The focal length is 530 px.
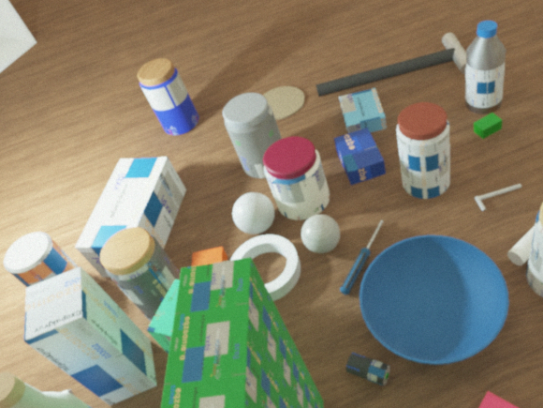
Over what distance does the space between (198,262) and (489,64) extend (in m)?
0.565

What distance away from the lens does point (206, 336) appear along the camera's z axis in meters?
0.399

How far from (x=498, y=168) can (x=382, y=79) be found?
1.045 ft

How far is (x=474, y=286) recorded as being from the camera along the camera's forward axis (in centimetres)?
69.7

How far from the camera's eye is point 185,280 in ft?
1.434

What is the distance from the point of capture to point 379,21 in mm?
1189

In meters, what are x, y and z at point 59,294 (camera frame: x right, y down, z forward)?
(-0.243, 0.103, 0.635)

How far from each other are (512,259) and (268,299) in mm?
416

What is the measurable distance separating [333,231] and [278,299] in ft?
0.423

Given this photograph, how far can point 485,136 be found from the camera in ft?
2.878

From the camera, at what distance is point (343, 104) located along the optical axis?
0.986 m

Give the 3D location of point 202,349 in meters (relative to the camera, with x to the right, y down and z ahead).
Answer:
(-0.049, 0.105, 0.392)

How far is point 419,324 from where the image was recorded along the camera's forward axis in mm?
694

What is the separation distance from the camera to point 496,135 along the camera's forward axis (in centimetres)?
87.7

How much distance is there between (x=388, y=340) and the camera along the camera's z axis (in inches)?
26.41

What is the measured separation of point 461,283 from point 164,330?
0.396 meters

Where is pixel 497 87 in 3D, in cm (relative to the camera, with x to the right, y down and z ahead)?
(38.6, -19.8, 87.7)
